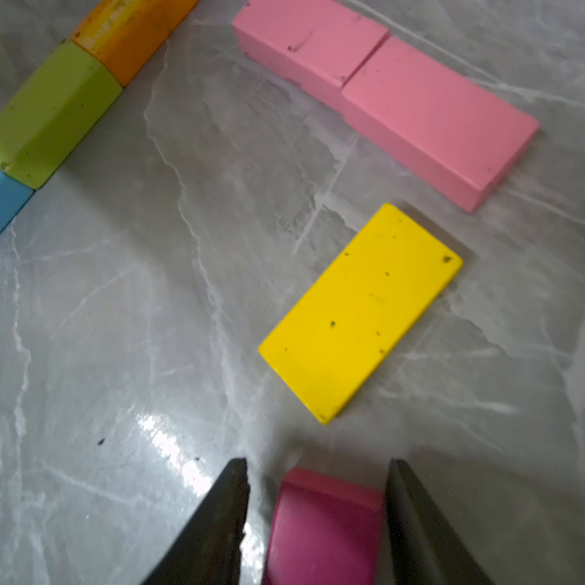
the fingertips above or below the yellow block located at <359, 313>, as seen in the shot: below
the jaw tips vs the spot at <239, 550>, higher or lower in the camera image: higher
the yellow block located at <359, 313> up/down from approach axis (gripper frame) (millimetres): up: 39
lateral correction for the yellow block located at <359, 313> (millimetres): right: 12
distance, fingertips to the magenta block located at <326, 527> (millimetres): 12
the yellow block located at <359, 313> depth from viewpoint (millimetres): 98
